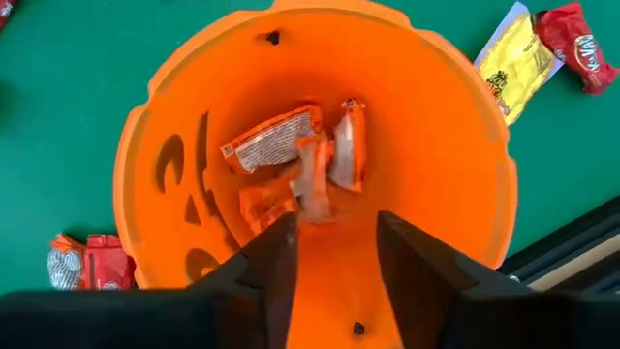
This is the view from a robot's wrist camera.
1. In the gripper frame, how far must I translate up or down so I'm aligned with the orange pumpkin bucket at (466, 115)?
The orange pumpkin bucket at (466, 115) is 2.9 cm up.
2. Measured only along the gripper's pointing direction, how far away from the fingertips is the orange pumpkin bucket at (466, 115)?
About 5.3 cm.
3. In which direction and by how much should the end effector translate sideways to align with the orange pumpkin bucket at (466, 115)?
6.5 cm to the right.
